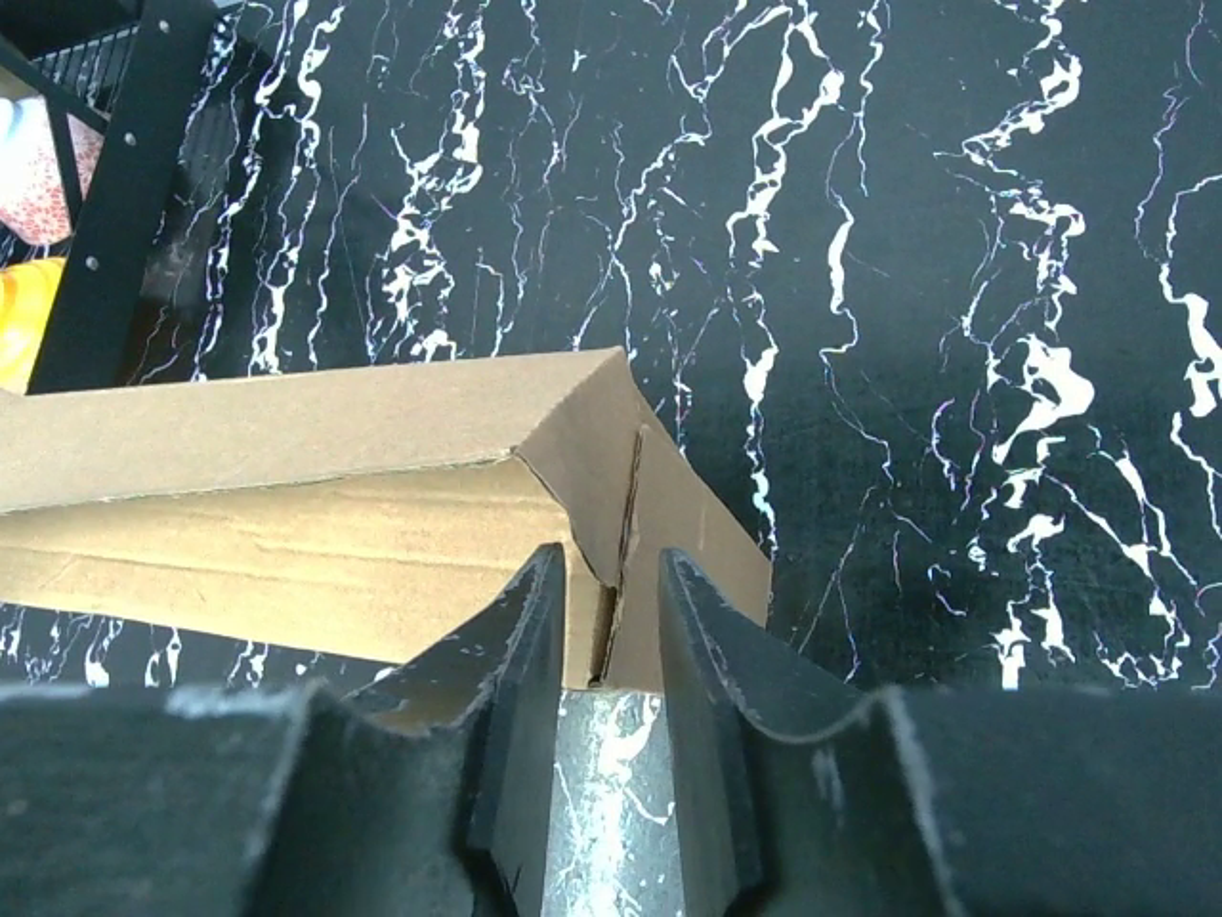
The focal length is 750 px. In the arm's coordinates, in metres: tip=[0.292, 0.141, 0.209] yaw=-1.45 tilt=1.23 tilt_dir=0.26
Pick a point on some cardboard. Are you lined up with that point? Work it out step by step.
Cardboard: pixel (510, 444)
Spot straight below the gripper: (782, 650)
Gap right in the image ≈ -0.014 m
Gap up in the image ≈ 0.022 m
Image right, in the arm's axes = (cos(yaw), sin(yaw)) = (cos(-1.45), sin(-1.45)) = (0.121, -0.993)
Image up, in the arm's axes = (-sin(yaw), cos(yaw)) = (0.993, 0.121)
Move = gap right · image right + gap up · image up = -0.014 · (0.121, -0.993) + 0.022 · (0.993, 0.121) = (0.020, 0.017) m
Target = tip + move = (0.292, 0.141) + (0.020, 0.017) = (0.312, 0.158) m
Length of the move = √(0.020² + 0.017²) = 0.026 m
Lined up (within 0.02 m)? 0.026 ≥ 0.02, so no
